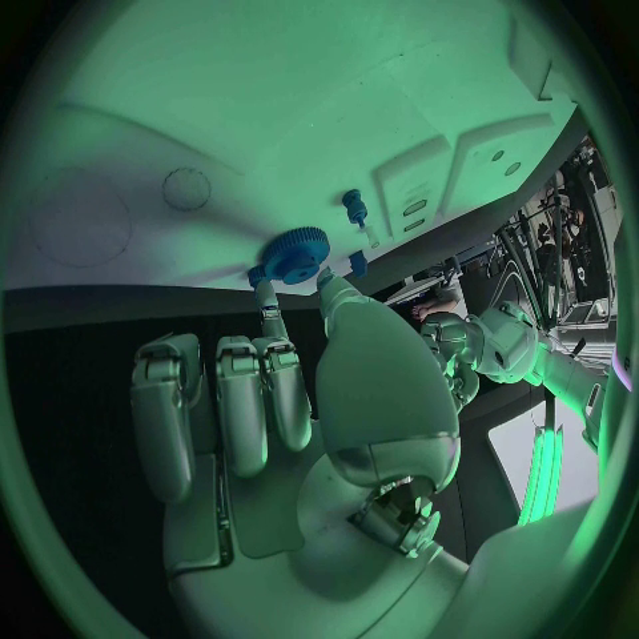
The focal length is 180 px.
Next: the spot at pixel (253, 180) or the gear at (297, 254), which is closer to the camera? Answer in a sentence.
For the spot at pixel (253, 180) versus the gear at (297, 254), closer to the camera is the spot at pixel (253, 180).
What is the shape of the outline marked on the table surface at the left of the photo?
A circle.
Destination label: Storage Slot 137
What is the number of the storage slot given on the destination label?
The destination label gives storage slot number 137.
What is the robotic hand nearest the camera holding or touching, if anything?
The hand is gripping a blue toothed gear between its finger and thumb.
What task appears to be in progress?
A robot appears to be handling and arranging blue mechanical parts on a table.
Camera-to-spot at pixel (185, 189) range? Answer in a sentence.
Measured from the camera, the spot at pixel (185, 189) is 61 mm away.
